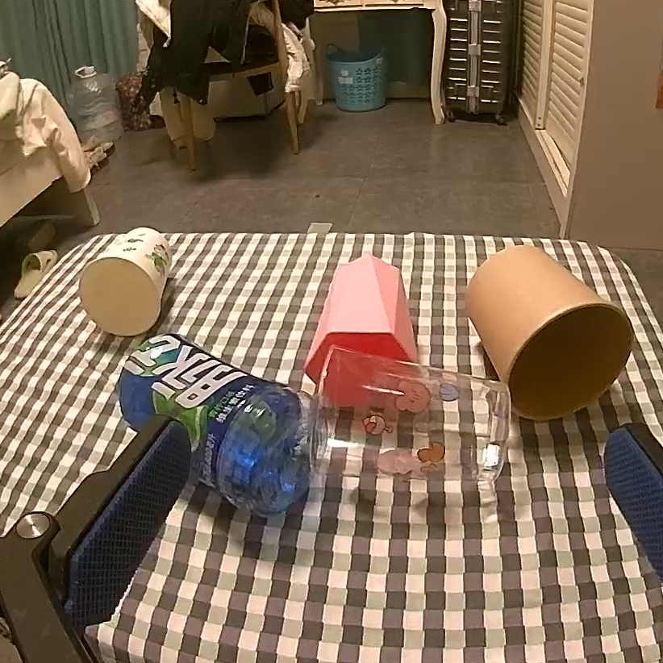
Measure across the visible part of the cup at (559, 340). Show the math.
True size ≈ 11.4 cm
Edge pixels: (510, 246), (591, 402)
Size in pixels = √((591 − 510)² + (402 − 246)²) = 176 px
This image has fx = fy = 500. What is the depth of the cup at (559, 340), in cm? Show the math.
Distance = focal length × true size / size in pixels = 500 × 11.4 / 176 = 32.4 cm
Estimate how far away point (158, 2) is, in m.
1.463
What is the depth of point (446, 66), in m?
2.222
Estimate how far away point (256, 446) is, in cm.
21.5
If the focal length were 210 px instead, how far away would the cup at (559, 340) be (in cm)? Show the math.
Distance = focal length × true size / size in pixels = 210 × 11.4 / 176 = 13.6 cm
